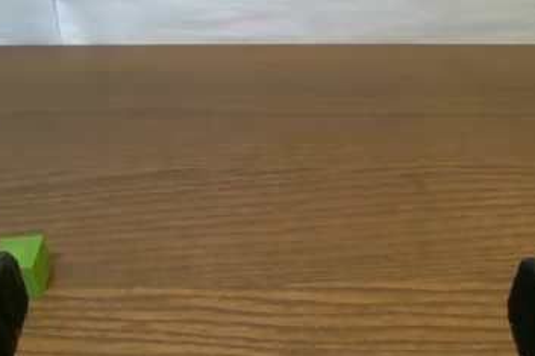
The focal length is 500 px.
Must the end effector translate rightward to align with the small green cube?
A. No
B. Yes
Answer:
A
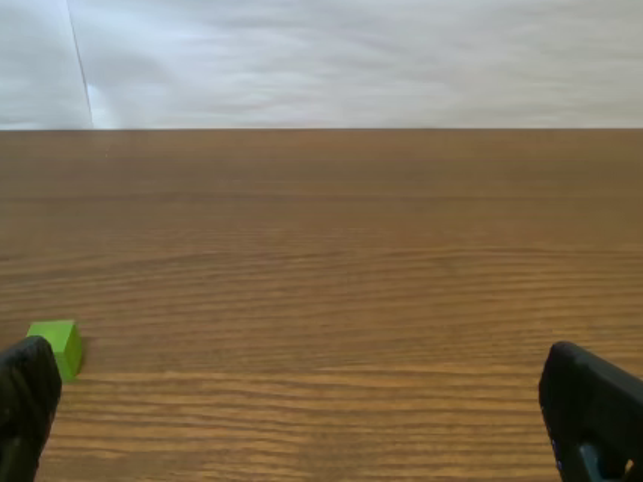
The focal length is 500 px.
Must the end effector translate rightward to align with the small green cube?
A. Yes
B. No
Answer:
B
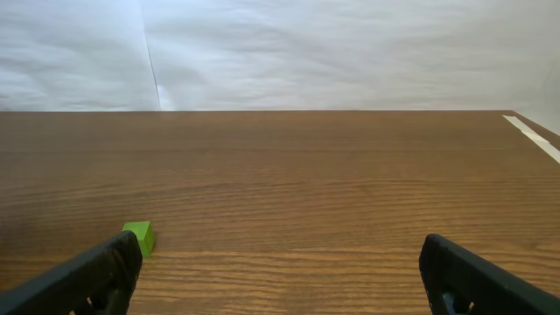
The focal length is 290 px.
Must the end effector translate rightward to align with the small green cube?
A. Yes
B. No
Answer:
B
